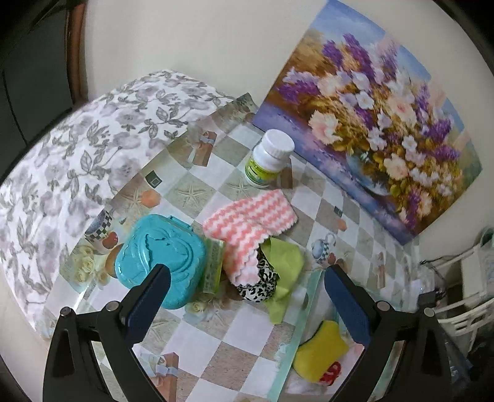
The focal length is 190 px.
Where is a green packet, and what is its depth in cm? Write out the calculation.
Location: (215, 247)
Endpoints: (209, 293), (214, 238)
Span in the image = sqrt((214 - 209)**2 + (293 - 238)**2) = 55 px
Physical span ~ 6.4 cm
Distance = focal length * physical span / span in the image = 190 * 6.4 / 55 = 22.1 cm
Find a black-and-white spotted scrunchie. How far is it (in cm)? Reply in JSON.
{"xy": [263, 291], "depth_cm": 23.7}
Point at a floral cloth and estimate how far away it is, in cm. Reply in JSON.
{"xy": [86, 176], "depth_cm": 24.0}
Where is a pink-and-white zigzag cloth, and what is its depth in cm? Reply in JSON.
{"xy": [246, 222], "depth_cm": 26.5}
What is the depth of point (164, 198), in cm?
27.7
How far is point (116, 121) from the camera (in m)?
0.310
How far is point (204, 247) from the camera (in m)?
0.183
